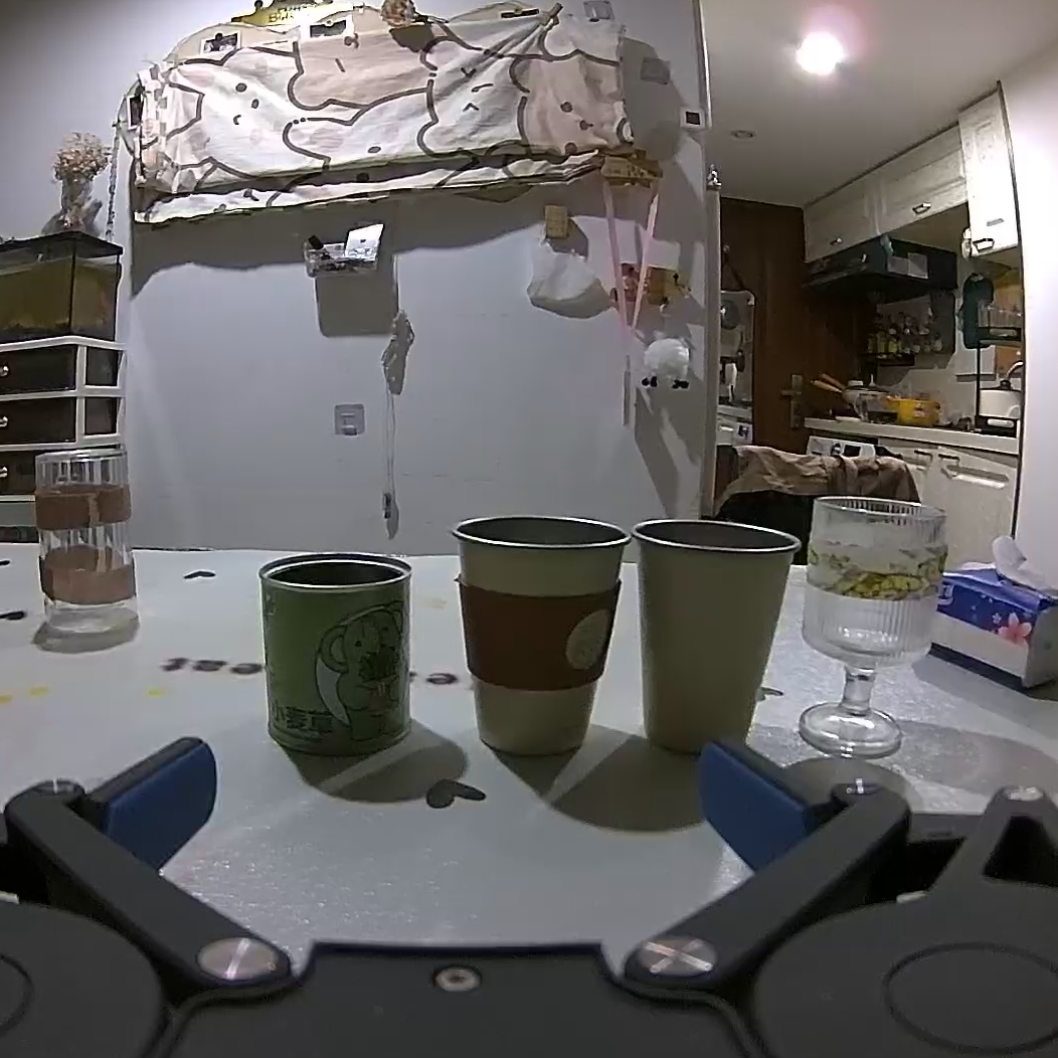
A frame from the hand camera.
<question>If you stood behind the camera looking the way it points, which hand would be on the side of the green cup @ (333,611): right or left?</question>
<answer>left</answer>
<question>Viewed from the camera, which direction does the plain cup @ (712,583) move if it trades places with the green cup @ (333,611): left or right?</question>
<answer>left</answer>
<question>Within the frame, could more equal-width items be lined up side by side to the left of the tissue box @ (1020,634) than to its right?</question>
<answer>yes</answer>
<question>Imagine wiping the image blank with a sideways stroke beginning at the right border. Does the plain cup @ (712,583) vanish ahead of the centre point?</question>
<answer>yes</answer>
